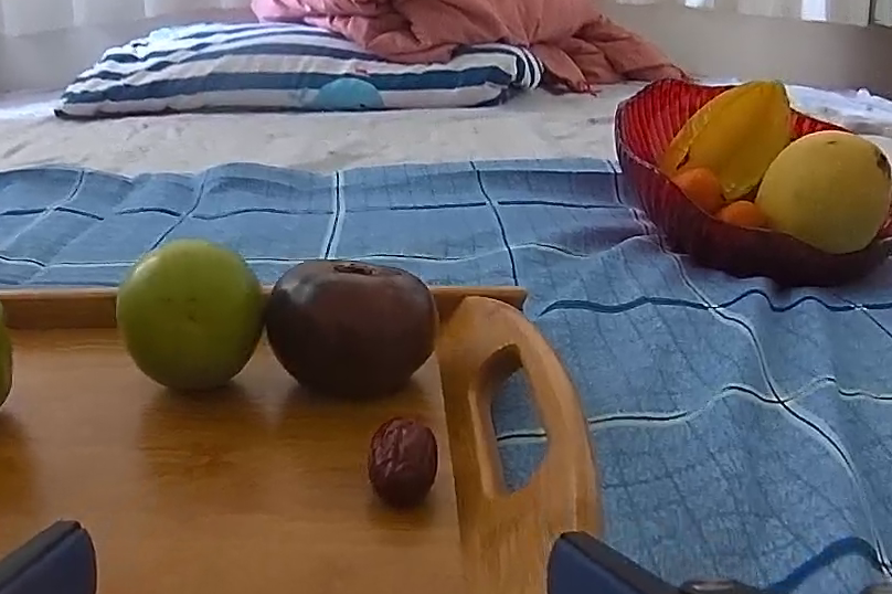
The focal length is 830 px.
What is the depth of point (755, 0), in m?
1.480
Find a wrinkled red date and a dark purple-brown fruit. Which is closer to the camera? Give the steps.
Wrinkled red date: at (403, 462), depth: about 24.1 cm
Dark purple-brown fruit: at (353, 329), depth: about 29.5 cm
Depths: 24.1 < 29.5
Answer: wrinkled red date
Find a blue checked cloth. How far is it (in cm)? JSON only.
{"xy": [831, 406], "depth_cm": 27.6}
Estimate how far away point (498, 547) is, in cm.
21.0
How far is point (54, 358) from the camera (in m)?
0.352
